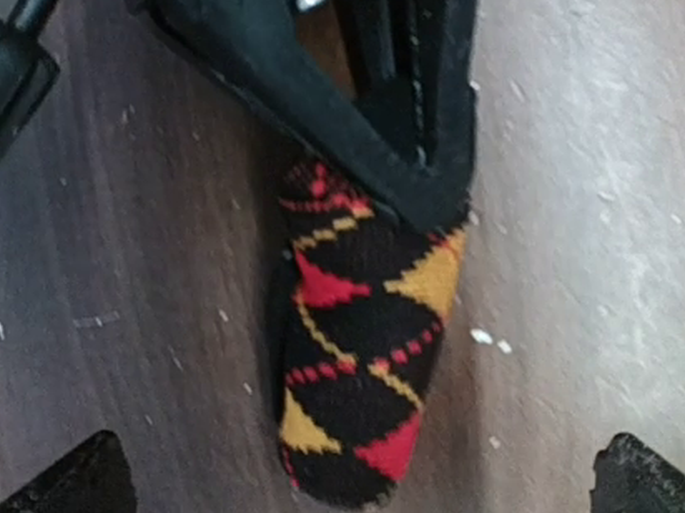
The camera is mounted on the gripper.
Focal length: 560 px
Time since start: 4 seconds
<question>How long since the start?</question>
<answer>It has been 4 seconds since the start.</answer>
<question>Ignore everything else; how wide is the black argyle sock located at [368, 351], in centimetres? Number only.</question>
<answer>3.7</answer>
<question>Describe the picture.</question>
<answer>A black sock with red and yellow diamond patterns lies on a brown wood-look surface, partly covered by a black frame-like part at the top.</answer>
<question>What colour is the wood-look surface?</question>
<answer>The surface is brown, with a greyish shine on the right.</answer>
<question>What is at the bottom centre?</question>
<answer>A patterned sock</answer>
